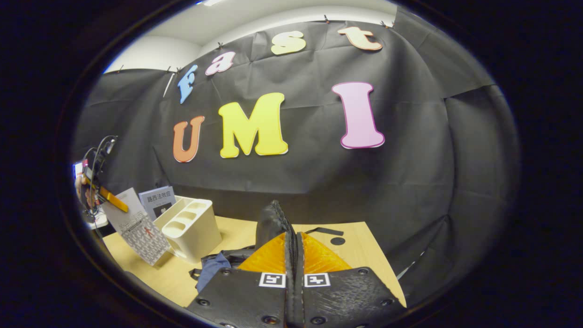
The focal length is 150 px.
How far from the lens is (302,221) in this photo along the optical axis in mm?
630

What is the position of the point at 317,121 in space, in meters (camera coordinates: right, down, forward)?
(0.096, -0.179, 0.542)

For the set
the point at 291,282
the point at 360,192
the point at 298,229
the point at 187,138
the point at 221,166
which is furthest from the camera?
the point at 187,138

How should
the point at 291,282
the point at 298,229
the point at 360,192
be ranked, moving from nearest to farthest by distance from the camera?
the point at 291,282
the point at 360,192
the point at 298,229

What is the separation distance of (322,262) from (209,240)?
504mm

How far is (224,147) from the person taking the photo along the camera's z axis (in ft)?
2.256

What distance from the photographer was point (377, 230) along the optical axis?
532 mm

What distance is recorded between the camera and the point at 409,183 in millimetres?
467

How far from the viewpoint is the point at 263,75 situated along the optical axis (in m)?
0.624

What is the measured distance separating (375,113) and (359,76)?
0.195 metres

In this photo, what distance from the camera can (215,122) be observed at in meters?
0.703

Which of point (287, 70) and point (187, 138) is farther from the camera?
point (187, 138)

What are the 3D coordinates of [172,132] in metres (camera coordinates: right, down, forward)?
(-0.822, -0.275, 0.811)

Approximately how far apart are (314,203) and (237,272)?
553 millimetres

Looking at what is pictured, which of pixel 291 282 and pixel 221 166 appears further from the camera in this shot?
pixel 221 166

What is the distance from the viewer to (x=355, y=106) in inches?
19.19

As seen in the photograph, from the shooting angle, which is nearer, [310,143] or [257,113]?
[310,143]

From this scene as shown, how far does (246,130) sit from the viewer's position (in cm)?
64.6

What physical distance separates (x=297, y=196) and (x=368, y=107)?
47.4 centimetres

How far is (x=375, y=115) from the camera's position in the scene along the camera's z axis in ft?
1.549

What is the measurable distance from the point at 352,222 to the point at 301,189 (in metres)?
0.287

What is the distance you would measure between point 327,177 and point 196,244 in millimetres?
524

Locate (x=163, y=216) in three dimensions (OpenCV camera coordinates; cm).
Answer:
(-45.6, 19.5, 37.0)
